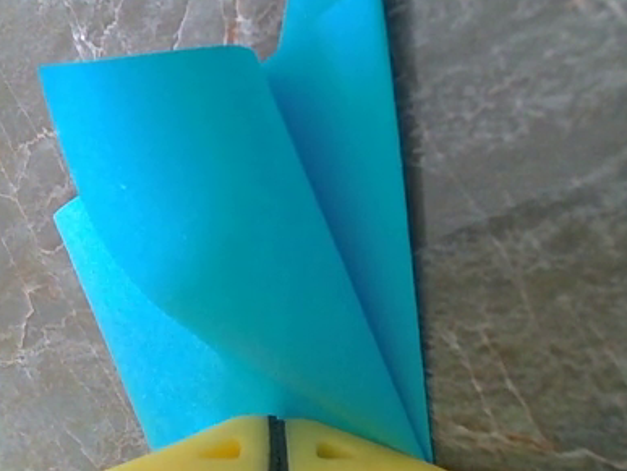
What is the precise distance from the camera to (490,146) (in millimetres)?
61

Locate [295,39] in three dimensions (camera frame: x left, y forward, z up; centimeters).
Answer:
(0.2, 6.9, 2.2)

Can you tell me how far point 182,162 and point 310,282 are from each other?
0.064ft

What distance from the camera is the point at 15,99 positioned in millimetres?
114

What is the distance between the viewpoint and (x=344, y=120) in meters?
0.068

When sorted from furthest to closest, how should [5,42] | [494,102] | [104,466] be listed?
1. [104,466]
2. [5,42]
3. [494,102]

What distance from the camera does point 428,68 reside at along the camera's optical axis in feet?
0.205

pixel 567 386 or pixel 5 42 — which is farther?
pixel 5 42

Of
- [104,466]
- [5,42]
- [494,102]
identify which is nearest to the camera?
[494,102]

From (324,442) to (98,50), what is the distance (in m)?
0.066

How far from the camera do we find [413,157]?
0.219ft

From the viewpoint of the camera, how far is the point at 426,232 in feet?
0.225

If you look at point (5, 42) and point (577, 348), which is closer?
point (577, 348)

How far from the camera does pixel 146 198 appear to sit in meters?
0.067

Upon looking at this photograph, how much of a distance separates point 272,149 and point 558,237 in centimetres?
3.0

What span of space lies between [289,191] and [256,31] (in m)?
0.020

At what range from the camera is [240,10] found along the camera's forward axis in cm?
7.5

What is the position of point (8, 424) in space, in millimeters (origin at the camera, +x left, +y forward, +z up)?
(82, 168, -51)

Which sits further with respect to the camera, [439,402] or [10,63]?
[10,63]

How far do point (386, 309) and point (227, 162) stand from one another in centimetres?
2.5

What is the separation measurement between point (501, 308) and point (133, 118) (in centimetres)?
4.3

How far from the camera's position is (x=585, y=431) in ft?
0.212

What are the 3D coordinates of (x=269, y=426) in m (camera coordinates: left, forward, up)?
(0.006, 0.085, -0.025)
